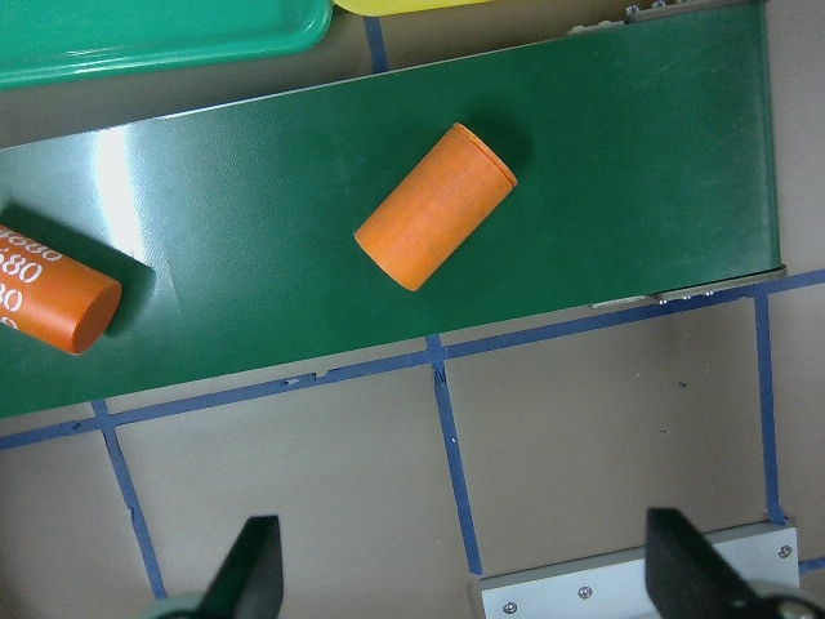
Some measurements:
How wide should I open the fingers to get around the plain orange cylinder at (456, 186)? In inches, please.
1.8 inches

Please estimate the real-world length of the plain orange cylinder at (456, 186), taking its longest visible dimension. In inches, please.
3.2 inches

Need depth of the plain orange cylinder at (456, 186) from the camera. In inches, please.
12.2 inches

